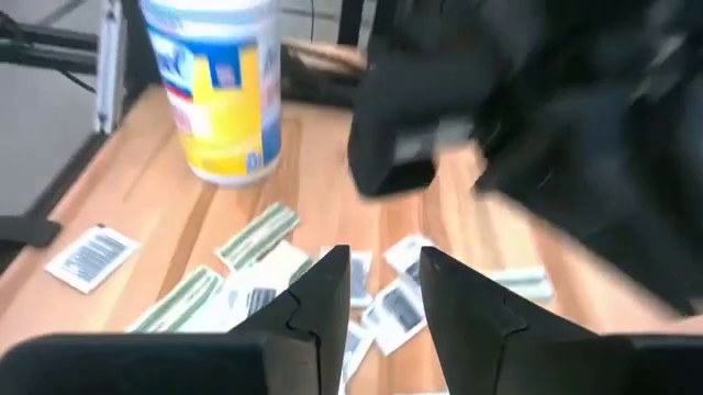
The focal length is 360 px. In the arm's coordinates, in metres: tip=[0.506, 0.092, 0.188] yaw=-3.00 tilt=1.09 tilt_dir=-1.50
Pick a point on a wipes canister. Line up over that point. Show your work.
Wipes canister: pixel (215, 42)
Where the gripper would land: below the image
Error right in the image ≈ -0.108 m
Error up in the image ≈ 0.187 m
Image right, in the arm's axes = (cos(yaw), sin(yaw)) = (cos(-3.00), sin(-3.00)) = (-0.990, -0.141)
Image up, in the arm's axes = (-sin(yaw), cos(yaw)) = (0.141, -0.990)
Move = error right × image right + error up × image up = -0.108 × (-0.990, -0.141) + 0.187 × (0.141, -0.990) = (0.133, -0.170) m
Goal = tip + move = (0.506, 0.092) + (0.133, -0.170) = (0.639, -0.078) m
Distance to move = √(0.133² + (-0.170)²) = 0.216 m
Lined up before the move (within 0.02 m)? 0.216 ≥ 0.02, so no
